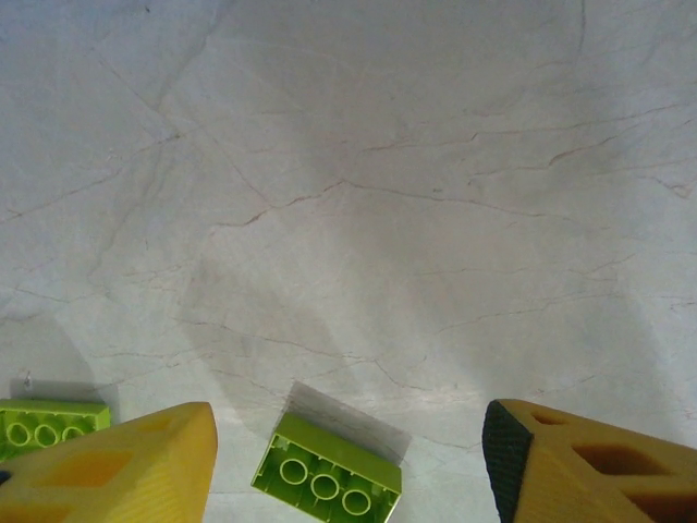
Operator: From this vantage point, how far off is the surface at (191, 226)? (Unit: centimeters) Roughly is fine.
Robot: 21 centimeters from the camera.
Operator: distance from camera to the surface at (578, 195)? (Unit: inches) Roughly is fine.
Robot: I'd say 7 inches.
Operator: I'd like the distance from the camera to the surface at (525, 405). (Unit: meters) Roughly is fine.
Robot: It's 0.08 meters away.
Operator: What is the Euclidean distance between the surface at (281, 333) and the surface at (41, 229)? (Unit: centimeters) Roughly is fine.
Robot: Looks like 14 centimeters.
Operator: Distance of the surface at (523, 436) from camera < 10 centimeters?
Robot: yes
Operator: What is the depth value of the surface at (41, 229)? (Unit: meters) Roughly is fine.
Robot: Approximately 0.22 meters.
